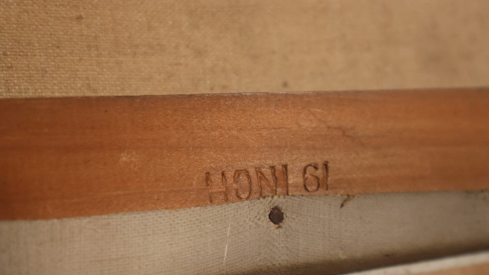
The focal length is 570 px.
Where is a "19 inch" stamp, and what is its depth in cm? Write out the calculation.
Position in the image: (263, 182)
Edge pixels: (208, 187), (328, 175)
Apparent size = √((328 - 208)² + (187 - 175)²) = 121 px
Actual size ≈ 3.2 cm
Distance = focal length · actual size / apparent size = 570 · 3.2 / 121 = 15.1 cm
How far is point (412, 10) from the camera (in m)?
0.184
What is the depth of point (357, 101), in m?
0.158
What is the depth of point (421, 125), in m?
0.164
